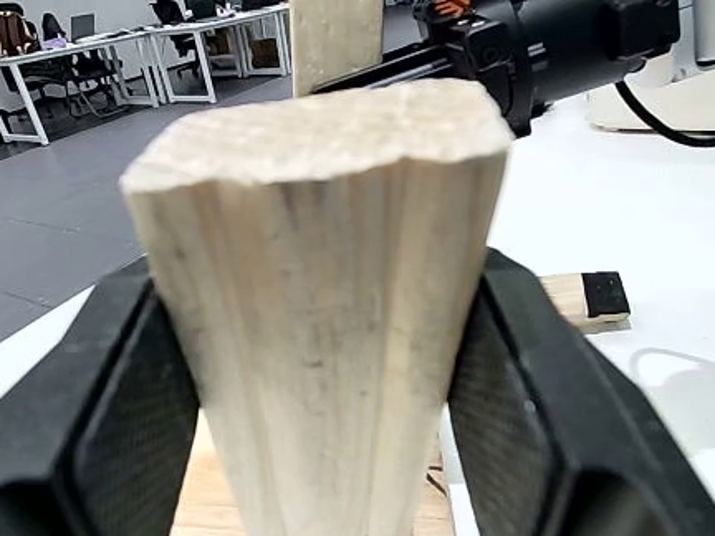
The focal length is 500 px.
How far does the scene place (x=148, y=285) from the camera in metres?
0.071

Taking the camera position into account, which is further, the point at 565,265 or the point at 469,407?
the point at 565,265

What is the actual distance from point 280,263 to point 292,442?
0.037 m

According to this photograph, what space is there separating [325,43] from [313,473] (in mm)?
151

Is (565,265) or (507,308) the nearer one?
(507,308)

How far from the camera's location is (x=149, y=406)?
0.219 ft

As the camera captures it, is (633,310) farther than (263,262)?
Yes

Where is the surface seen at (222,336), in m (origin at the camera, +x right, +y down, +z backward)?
(-0.019, 0.009, -0.070)

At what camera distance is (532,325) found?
6.6 cm

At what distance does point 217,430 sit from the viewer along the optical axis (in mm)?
88

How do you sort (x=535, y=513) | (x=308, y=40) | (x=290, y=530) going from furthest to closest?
(x=308, y=40)
(x=290, y=530)
(x=535, y=513)

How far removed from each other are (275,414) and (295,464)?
0.047 feet

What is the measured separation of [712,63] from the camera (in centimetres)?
22.7

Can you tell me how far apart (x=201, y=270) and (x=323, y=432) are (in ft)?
0.116

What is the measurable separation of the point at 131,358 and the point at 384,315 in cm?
3.3

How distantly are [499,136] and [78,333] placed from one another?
0.059 m

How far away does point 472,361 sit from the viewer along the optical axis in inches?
2.96

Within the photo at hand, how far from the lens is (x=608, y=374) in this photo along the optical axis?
0.200 feet

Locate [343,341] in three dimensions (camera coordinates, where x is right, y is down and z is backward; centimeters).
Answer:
(-0.2, 1.0, -7.0)

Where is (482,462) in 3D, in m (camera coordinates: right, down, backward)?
(0.018, 0.028, -0.073)

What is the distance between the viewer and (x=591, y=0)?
7.52 inches

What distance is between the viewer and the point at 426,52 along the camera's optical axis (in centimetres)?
20.1

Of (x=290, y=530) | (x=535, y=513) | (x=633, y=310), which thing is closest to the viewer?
(x=535, y=513)
